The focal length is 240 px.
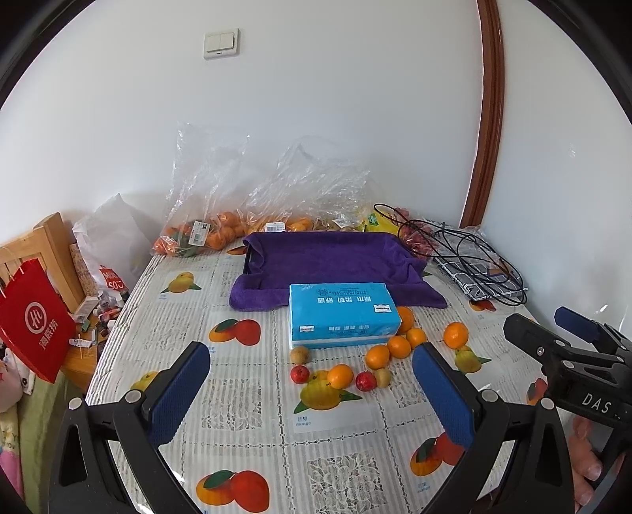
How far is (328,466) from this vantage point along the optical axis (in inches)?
8.02

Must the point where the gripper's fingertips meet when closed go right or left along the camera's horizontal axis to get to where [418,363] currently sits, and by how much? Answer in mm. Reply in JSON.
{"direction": "right", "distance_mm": 49}

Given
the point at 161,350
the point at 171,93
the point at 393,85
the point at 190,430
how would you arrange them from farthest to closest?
the point at 393,85, the point at 171,93, the point at 161,350, the point at 190,430

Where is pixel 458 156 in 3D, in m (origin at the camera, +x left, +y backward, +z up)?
(-0.467, -0.608, 0.379)

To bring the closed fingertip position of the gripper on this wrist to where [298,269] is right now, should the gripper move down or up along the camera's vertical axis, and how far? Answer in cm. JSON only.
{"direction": "up", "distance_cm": 4.6}

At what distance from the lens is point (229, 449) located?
210 mm

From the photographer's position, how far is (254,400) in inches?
10.49

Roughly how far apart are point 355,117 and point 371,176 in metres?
0.17

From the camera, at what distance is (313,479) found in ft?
0.63

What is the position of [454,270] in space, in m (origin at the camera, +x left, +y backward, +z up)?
(-0.329, -0.498, 0.011)

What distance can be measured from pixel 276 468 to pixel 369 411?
131mm

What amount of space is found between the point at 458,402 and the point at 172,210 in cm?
55.4

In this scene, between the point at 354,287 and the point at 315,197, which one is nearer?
the point at 354,287

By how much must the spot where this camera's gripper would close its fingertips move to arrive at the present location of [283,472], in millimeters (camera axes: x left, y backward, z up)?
(32, -65, -176)

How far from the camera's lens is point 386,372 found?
11.43 inches

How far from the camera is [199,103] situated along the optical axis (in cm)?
44.5

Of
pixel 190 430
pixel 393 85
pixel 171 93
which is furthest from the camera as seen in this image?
pixel 393 85

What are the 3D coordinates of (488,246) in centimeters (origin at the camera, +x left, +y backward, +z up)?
(-56.2, -62.5, 9.0)

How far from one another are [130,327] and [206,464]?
27.2cm

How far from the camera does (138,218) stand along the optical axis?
581 millimetres

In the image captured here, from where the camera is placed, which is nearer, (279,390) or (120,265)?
(279,390)

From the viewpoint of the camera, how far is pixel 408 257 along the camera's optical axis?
50.1 cm

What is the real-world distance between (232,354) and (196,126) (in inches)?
16.45

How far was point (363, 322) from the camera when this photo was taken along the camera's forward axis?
1.037 feet

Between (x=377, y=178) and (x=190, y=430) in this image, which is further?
(x=377, y=178)

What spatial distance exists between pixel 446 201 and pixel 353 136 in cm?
38.6

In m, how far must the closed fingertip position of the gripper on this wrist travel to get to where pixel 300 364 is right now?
0.20
